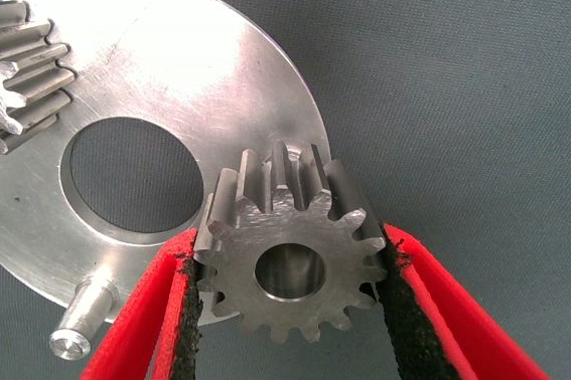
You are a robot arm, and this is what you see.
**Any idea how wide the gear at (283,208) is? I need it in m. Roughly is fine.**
Probably around 0.04 m.

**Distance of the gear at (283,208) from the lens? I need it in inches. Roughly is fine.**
Its depth is about 3 in.

